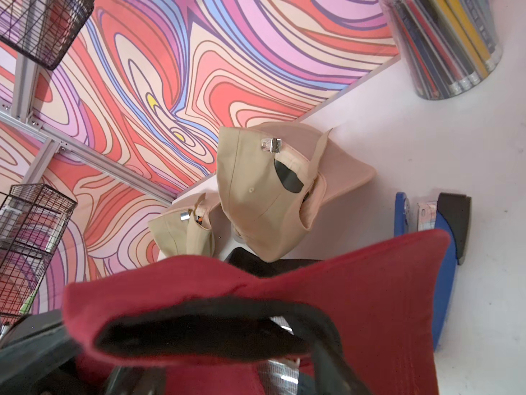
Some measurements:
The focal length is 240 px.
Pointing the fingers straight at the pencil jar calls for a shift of 8.1 inches right and 5.3 inches up.
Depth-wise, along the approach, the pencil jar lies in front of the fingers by 9.4 inches.
